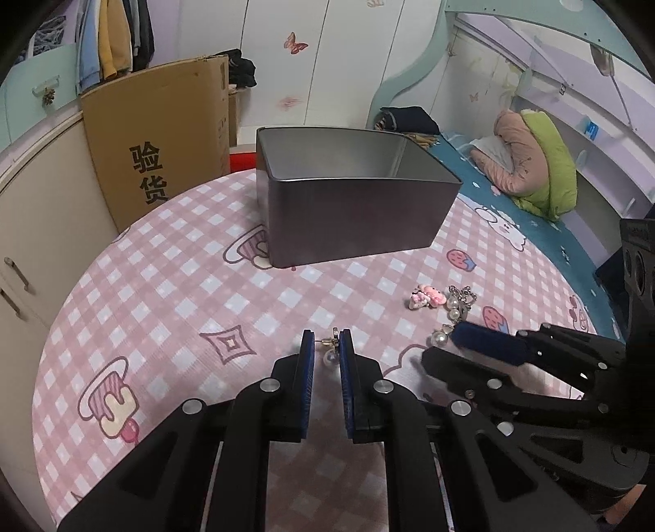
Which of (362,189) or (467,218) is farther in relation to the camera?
(467,218)

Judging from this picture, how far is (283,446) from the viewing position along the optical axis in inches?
4.05

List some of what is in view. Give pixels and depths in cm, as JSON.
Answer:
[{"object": "pearl earring", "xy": [330, 357], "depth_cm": 13.9}, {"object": "open grey tin", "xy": [352, 205], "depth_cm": 15.1}]

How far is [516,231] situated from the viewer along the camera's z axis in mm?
278

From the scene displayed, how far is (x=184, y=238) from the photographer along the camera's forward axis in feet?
0.59

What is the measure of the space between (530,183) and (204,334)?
1.50 meters

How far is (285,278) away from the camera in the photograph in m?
0.17

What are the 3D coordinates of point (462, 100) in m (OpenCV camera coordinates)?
(0.922, -1.204, 1.260)

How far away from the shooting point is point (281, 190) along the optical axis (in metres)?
0.13

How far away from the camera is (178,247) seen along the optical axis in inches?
6.79

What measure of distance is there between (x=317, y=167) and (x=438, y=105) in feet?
5.43

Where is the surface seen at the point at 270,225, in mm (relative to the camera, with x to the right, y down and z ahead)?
(-36, -29, 149)

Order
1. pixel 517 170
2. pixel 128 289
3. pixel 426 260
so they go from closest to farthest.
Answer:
pixel 128 289
pixel 426 260
pixel 517 170

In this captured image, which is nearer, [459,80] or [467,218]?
[467,218]

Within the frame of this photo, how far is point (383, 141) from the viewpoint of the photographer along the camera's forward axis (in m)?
0.22

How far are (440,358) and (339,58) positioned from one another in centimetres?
150.3

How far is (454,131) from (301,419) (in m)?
1.99

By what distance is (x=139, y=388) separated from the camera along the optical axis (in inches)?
4.04
